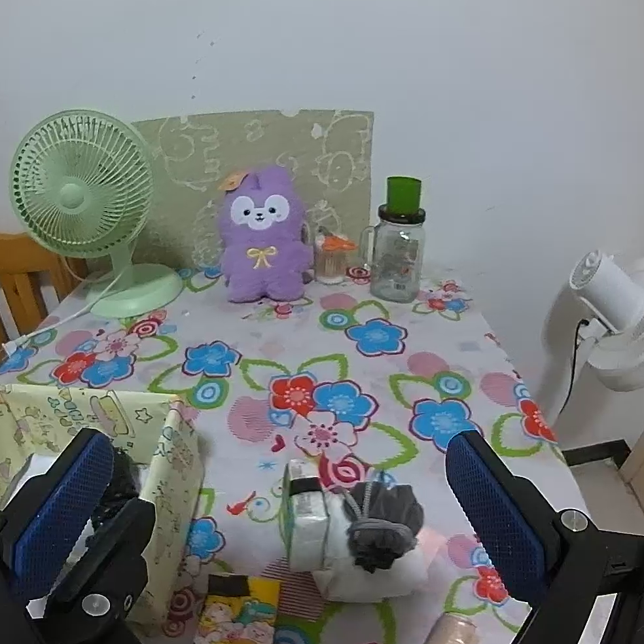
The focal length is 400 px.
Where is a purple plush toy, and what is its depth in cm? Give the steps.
Pixel: (261, 216)
Endpoints: (221, 237), (300, 231)
Size in the image = sqrt((300 - 221)**2 + (237 - 231)**2) = 79 px
Actual size ~ 12.5 cm
Depth = focal length * actual size / size in the image = 400 * 12.5 / 79 = 63.3 cm
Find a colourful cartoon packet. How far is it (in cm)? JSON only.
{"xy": [235, 627], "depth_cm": 20.3}
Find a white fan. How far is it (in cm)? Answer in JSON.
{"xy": [625, 326], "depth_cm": 55.0}
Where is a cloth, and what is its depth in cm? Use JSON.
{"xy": [359, 385], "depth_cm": 45.1}
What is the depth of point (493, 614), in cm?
20.5
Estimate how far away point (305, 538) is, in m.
0.23
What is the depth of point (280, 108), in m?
0.61
